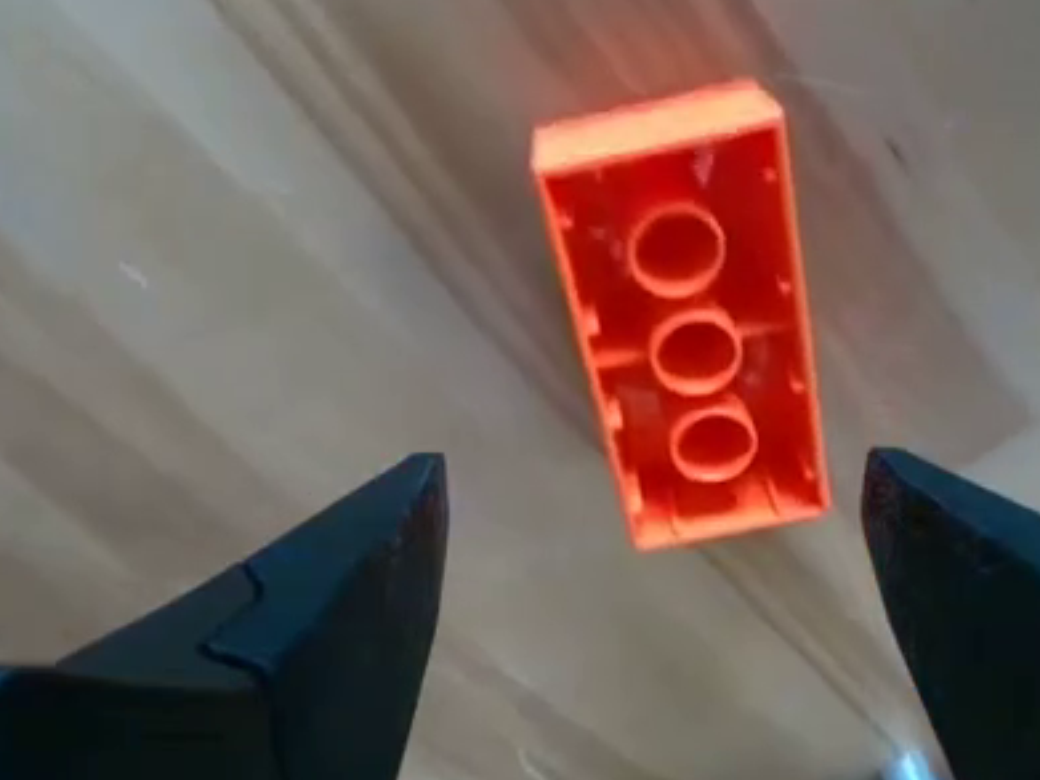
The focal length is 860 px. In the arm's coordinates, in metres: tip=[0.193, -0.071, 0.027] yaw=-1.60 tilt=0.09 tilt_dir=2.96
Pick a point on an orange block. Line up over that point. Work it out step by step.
Orange block: pixel (722, 469)
Going straight down, the gripper lands at: (654, 396)
Error right in the image ≈ 0.010 m
Error up in the image ≈ -0.013 m
Image right, in the arm's axes = (cos(yaw), sin(yaw)) = (cos(-1.60), sin(-1.60)) = (-0.029, -1.000)
Image up, in the arm's axes = (-sin(yaw), cos(yaw)) = (1.000, -0.029)
Move = error right * image right + error up * image up = 0.010 * (-0.029, -1.000) + (-0.013) * (1.000, -0.029) = (-0.013, -0.010) m
New position = tip + move = (0.193, -0.071) + (-0.013, -0.010) = (0.180, -0.081) m
Length of the move = sqrt((-0.013)^2 + (-0.010)^2) = 0.016 m
Lined up before the move (within 0.02 m)? 0.016 < 0.02, so yes
